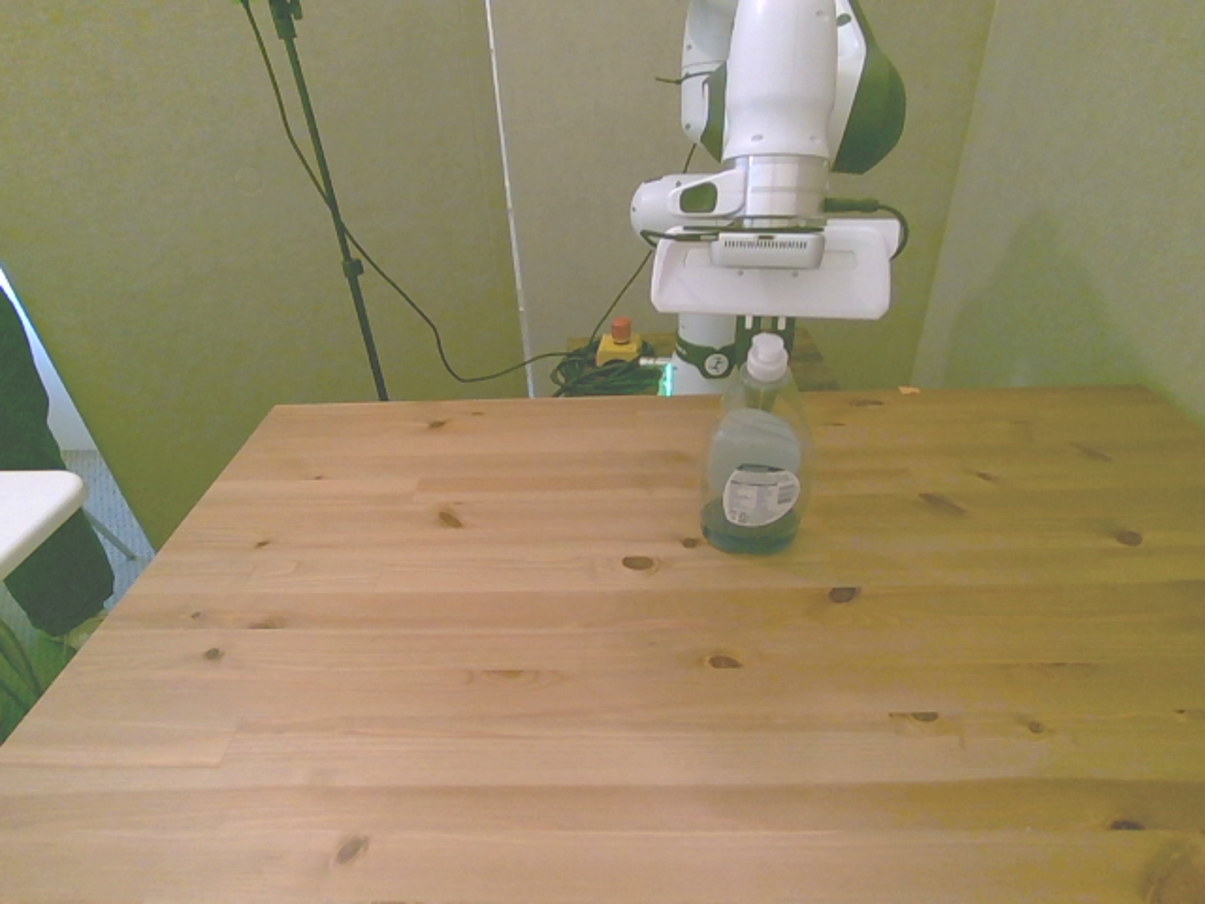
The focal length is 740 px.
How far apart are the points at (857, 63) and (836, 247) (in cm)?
18.2
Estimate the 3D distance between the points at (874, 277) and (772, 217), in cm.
9.6
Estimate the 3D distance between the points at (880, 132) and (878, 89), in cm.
3.5
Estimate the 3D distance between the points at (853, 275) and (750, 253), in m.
0.085
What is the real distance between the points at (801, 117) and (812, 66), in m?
0.035
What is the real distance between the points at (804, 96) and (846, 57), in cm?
14.4
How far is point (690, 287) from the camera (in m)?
0.637
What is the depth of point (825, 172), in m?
0.584
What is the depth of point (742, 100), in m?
0.573
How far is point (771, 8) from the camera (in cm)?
54.8
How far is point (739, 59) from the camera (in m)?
0.571
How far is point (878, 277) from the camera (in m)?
0.593
